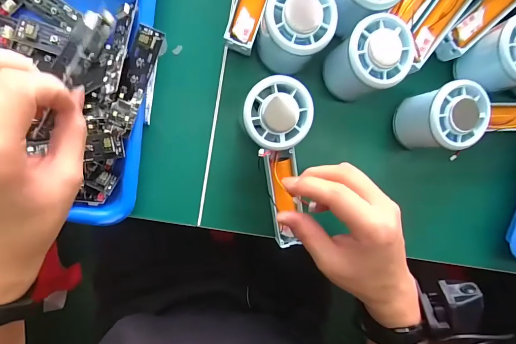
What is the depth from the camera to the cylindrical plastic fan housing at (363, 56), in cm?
29.3
